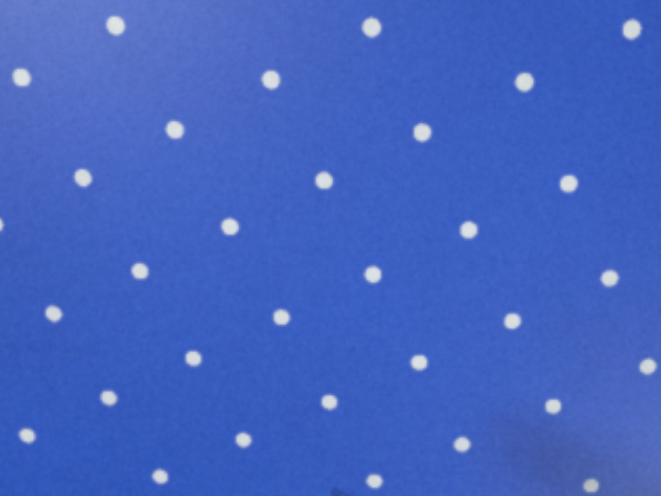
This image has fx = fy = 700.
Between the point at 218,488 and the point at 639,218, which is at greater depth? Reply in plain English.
Looks like the point at 218,488.
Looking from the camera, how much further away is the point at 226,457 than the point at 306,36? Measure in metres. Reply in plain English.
Roughly 0.037 m farther from the camera.
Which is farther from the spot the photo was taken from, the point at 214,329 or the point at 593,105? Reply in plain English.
It's the point at 214,329.
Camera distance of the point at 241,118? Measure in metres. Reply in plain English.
Estimated at 0.200 m.
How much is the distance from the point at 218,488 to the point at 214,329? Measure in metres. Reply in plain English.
About 0.056 m, straight-line.
